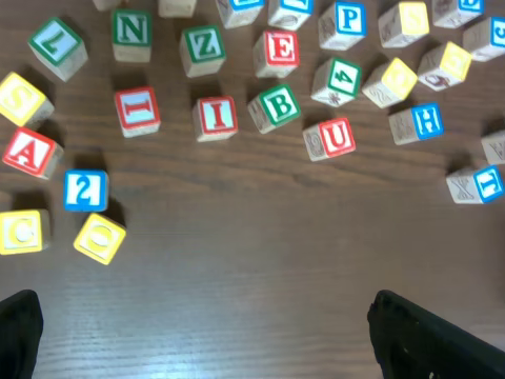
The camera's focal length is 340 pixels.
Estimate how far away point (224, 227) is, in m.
0.308
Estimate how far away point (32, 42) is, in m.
0.254
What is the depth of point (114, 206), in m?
0.290
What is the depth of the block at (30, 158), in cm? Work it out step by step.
Actual span ≈ 3.1 cm
Opposite edges: (24, 172), (43, 134)
Span in pixels = √((43 - 24)² + (172 - 134)²) = 42 px
Depth = focal length · actual span / span in pixels = 340 · 3.1 / 42 = 25.1 cm
